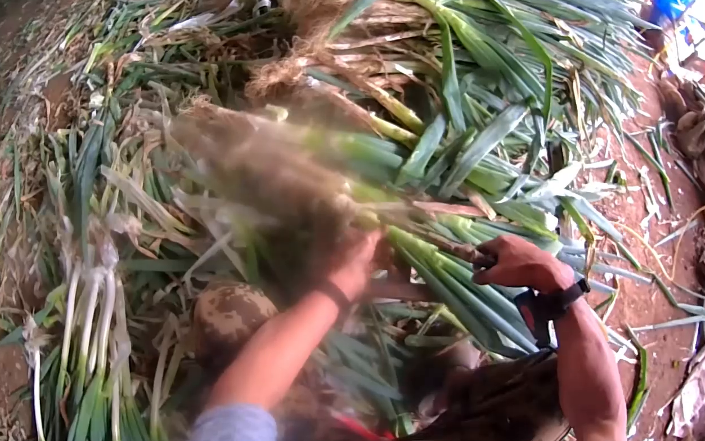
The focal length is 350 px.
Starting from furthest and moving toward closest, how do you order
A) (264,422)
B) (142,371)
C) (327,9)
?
(142,371) > (327,9) > (264,422)

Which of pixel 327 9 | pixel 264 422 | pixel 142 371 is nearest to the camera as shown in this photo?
pixel 264 422

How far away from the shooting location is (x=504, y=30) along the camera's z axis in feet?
2.051

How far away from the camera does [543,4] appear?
0.597 meters

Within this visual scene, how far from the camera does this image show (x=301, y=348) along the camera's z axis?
39.5cm

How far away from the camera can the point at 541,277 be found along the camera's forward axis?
390mm

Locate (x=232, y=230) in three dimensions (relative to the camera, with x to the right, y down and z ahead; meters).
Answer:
(-0.255, 0.024, 0.708)

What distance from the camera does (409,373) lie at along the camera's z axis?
2.587 ft

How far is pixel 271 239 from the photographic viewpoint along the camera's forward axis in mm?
773

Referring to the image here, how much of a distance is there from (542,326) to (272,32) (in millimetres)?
1184

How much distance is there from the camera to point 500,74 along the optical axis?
63.7cm

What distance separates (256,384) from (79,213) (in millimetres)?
790

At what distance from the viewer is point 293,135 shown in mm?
585

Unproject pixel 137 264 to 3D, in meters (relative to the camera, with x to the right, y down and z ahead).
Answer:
(-0.533, 0.120, 0.736)

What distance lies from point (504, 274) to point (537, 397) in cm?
18.6

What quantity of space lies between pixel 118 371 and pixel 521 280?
3.088 feet

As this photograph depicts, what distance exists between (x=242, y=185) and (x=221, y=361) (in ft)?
1.622

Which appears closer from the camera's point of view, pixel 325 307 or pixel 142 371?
pixel 325 307

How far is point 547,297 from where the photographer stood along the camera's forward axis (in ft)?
1.264

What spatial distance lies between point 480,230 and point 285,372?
411 mm

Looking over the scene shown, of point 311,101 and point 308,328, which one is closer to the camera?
point 308,328

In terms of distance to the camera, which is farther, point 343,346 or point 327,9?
point 343,346

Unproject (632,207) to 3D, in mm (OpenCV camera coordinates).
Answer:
(1010, -18, 944)
